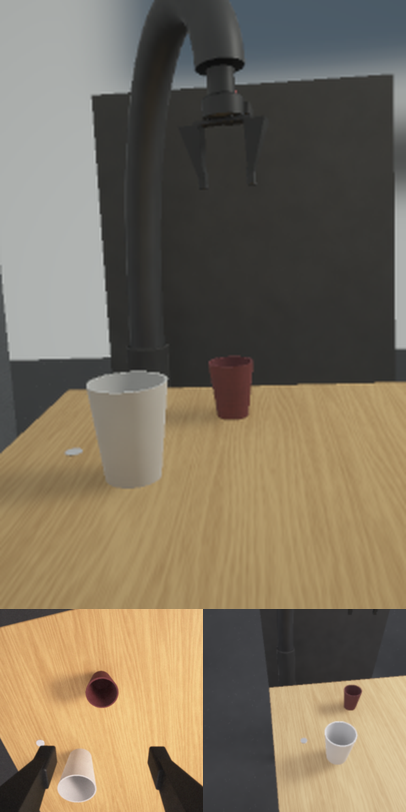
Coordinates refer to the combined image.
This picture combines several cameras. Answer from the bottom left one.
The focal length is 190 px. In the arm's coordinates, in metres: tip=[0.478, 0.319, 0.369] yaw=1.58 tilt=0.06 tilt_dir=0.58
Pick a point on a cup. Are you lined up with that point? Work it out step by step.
Cup: at (101, 690)
Spot straight below the gripper: (97, 656)
Error right in the image: about 0.009 m
Error up in the image: about -0.075 m
Image right, in the arm's axes = (cos(yaw), sin(yaw)) = (cos(1.58), sin(1.58)) = (-0.009, 1.000)
Image up, in the arm's axes = (-sin(yaw), cos(yaw)) = (-1.000, -0.009)
Move = error right * image right + error up * image up = 0.009 * (-0.009, 1.000) + (-0.075) * (-1.000, -0.009) = (0.075, 0.010) m
Target = tip + move = (0.478, 0.319) + (0.075, 0.010) = (0.553, 0.329) m
Distance to move = sqrt(0.075^2 + 0.010^2) = 0.076 m
Lined up (within 0.02 m)? 0.076 >= 0.02, so no
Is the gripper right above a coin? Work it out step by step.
Coin: at (40, 742)
Spot straight below the gripper: (97, 656)
Error right in the image: about -0.155 m
Error up in the image: about -0.229 m
Image right, in the arm's axes = (cos(yaw), sin(yaw)) = (cos(1.58), sin(1.58)) = (-0.009, 1.000)
Image up, in the arm's axes = (-sin(yaw), cos(yaw)) = (-1.000, -0.009)
Move = error right * image right + error up * image up = -0.155 * (-0.009, 1.000) + (-0.229) * (-1.000, -0.009) = (0.230, -0.153) m
Target = tip + move = (0.478, 0.319) + (0.230, -0.153) = (0.708, 0.166) m
Distance to move = sqrt(0.230^2 + (-0.153)^2) = 0.276 m
Lined up (within 0.02 m)? 0.276 >= 0.02, so no
